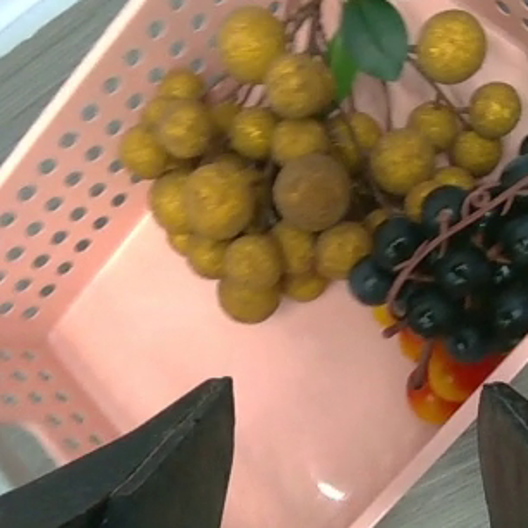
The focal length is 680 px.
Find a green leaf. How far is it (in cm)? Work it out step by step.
Location: (375, 31)
Endpoints: (340, 37), (406, 37)
Span in pixels = 406 - 340 = 66 px
Physical span: about 2.6 cm
Depth = focal length * physical span / span in pixels = 680 * 2.6 / 66 = 26.8 cm
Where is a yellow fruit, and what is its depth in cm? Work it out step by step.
Location: (451, 47)
Endpoints: (451, 9), (451, 83)
Span in pixels = 83 - 9 = 74 px
Physical span: about 2.7 cm
Depth = focal length * physical span / span in pixels = 680 * 2.7 / 74 = 24.8 cm
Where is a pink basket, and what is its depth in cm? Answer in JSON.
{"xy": [56, 320], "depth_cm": 35.1}
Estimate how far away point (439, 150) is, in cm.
28.4
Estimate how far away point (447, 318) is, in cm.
21.9
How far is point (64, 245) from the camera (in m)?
0.324
